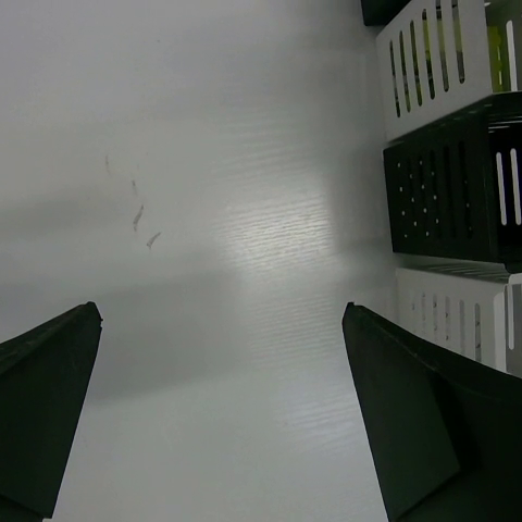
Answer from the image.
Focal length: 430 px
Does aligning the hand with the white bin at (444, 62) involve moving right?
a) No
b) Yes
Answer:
b
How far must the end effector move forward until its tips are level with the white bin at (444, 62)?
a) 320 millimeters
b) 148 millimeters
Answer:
b
